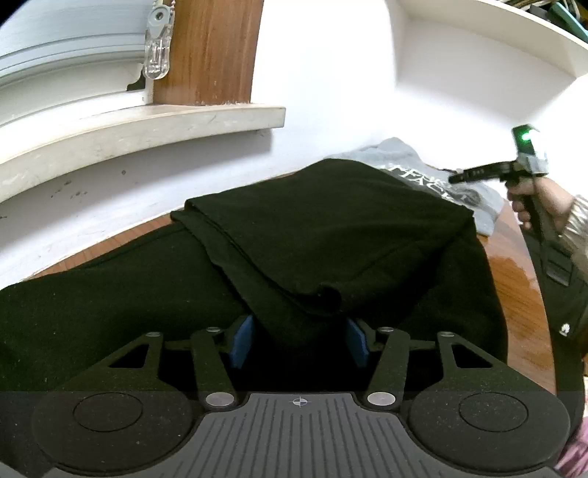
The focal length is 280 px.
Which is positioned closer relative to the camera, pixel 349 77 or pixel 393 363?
pixel 393 363

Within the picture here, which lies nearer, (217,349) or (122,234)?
(217,349)

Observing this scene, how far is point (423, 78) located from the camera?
60.1cm

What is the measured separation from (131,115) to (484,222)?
1.616 ft

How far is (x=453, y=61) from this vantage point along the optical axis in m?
0.523

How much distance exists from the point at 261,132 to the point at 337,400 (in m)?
0.343

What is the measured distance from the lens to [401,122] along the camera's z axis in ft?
2.317

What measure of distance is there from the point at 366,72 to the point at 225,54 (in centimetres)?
40.1

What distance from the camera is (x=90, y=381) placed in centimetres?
5.2

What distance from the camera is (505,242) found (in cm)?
34.6

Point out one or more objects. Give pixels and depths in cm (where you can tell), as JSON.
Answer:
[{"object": "wooden table", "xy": [515, 279], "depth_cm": 25.8}, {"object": "black cloth", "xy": [312, 235]}]

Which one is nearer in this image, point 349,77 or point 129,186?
point 129,186

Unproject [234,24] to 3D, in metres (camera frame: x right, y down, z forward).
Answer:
(-0.066, -0.227, 0.200)

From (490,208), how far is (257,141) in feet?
1.438

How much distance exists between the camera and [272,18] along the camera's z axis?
10.03 inches

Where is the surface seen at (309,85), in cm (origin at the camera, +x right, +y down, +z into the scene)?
(1.6, -25.7, 37.4)

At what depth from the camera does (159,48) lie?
0.645 feet

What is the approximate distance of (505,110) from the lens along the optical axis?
0.499 m
